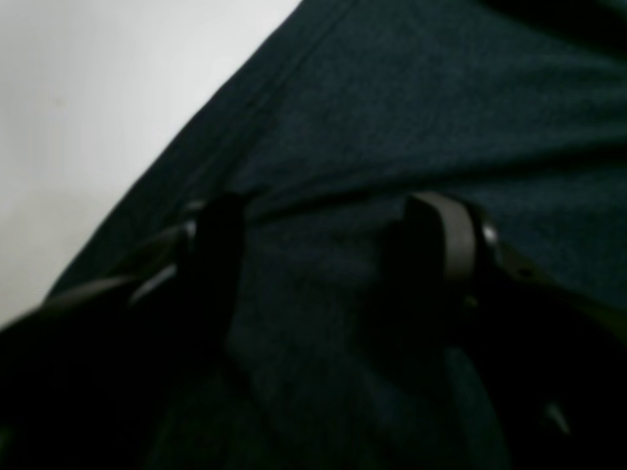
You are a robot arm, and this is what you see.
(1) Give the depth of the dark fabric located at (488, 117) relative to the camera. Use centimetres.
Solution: It's roughly 13.1cm from the lens.
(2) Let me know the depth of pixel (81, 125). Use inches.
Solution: Maybe 4.8in.
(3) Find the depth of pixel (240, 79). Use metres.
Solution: The camera is 0.128m from pixel (240, 79).
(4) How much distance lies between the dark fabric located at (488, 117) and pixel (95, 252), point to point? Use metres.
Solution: The distance is about 0.143m.
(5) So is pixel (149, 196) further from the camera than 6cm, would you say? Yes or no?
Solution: yes
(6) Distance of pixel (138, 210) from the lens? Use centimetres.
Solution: That's 11.4cm.
